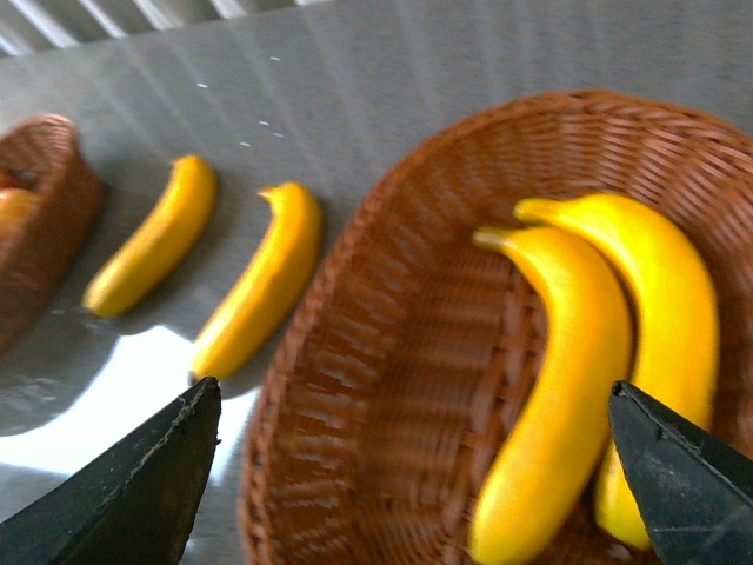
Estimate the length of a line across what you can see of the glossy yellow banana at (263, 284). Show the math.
True size: about 16.5 cm
Edge pixels: (224, 377), (305, 189)
Size in the image = sqrt((305 - 224)^2 + (377 - 189)^2) = 205 px
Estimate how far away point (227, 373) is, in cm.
33.4
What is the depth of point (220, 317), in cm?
33.3
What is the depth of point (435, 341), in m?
0.295
